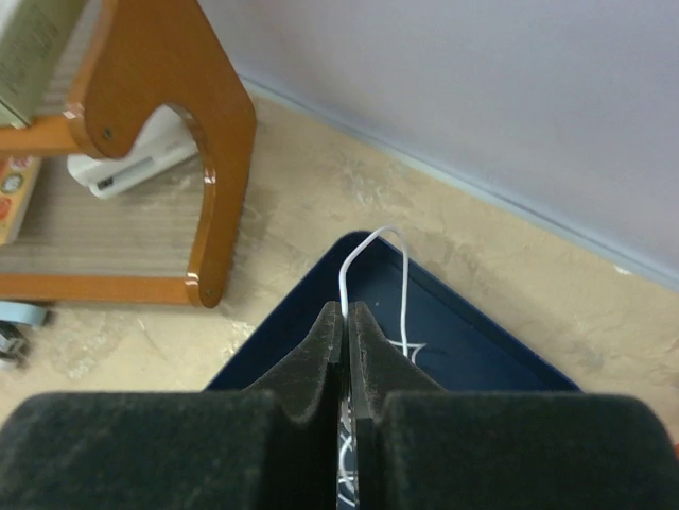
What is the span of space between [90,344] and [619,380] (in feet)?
1.306

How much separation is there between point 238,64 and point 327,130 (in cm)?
11.0

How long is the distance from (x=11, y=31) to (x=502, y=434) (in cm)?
29.5

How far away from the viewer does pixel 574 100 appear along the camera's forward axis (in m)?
0.231

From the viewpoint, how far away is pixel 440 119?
318 mm

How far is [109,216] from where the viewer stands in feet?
1.370

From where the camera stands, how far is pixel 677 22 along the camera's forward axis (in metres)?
0.169

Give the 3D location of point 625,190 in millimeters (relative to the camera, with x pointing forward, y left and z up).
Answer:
(267, -169, 38)

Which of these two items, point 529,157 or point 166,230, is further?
point 166,230

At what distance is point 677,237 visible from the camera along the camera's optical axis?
0.277 m

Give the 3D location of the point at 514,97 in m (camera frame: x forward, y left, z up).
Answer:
(0.254, -0.097, 0.088)

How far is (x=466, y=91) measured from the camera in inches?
10.82

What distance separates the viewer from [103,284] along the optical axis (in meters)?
0.360

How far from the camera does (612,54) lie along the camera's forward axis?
7.70 inches

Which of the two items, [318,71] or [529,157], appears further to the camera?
[318,71]

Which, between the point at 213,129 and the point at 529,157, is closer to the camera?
the point at 529,157

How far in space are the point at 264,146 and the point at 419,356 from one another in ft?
0.745
